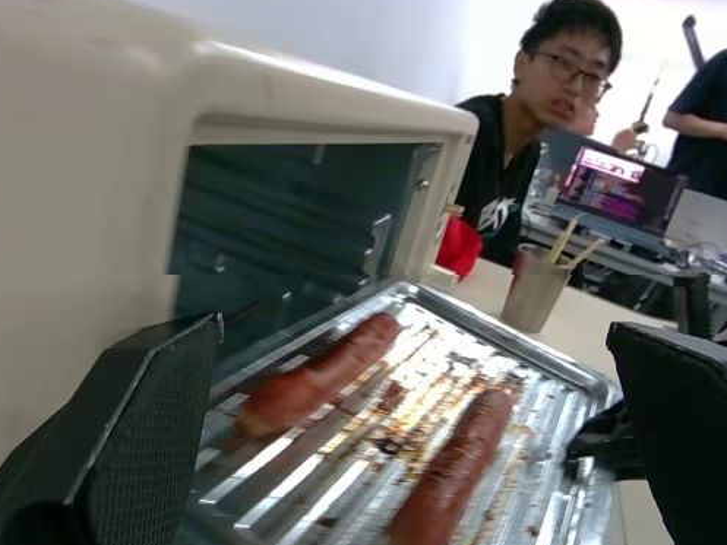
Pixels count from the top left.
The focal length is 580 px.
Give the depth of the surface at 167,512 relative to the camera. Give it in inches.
~3.0 in
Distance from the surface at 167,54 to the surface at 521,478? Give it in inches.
~8.8 in
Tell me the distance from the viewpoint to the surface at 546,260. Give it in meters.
~0.609 m
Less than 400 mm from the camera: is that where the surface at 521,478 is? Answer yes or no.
yes
